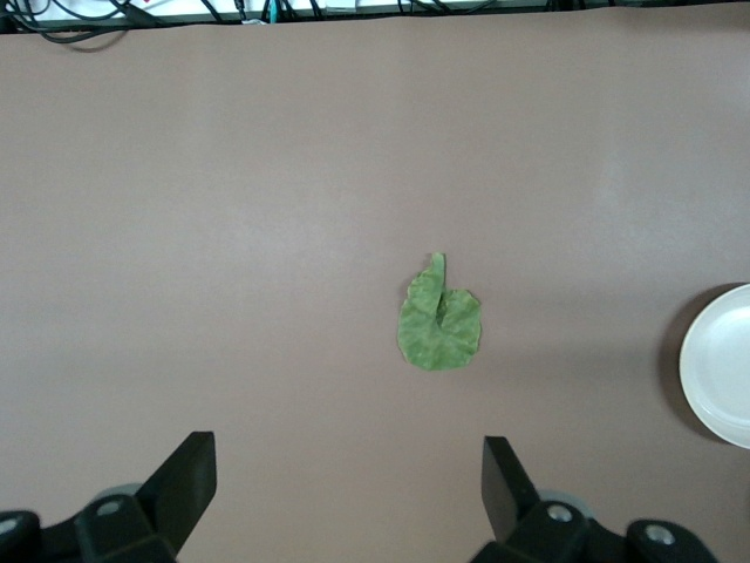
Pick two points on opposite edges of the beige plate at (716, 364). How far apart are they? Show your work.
Real size ~ 15.8 cm
Edges: (714, 299), (714, 433)
Size in pixels = 433 - 299 = 134 px
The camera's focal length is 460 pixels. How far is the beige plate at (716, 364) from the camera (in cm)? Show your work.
Distance = focal length * real size / size in pixels = 460 * 15.8 / 134 = 54.2 cm
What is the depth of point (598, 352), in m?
0.561
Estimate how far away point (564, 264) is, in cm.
56.0
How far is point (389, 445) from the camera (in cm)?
58.7
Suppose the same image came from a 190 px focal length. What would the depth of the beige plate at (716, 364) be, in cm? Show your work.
Distance = focal length * real size / size in pixels = 190 * 15.8 / 134 = 22.4 cm
